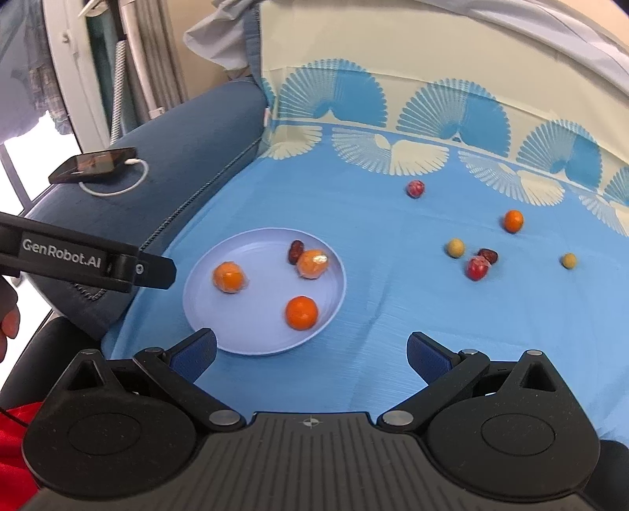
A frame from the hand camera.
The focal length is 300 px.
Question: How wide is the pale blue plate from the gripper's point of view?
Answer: About 19.2cm.

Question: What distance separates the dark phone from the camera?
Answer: I'd estimate 32.1cm.

